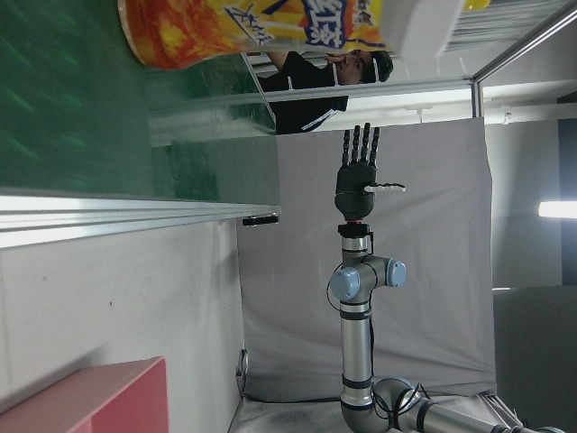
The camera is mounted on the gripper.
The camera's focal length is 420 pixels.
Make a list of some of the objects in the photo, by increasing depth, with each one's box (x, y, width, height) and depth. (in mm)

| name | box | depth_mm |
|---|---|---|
| pink plastic box | [0, 357, 169, 76] | 525 |
| gray curtain | [238, 119, 258, 283] | 1528 |

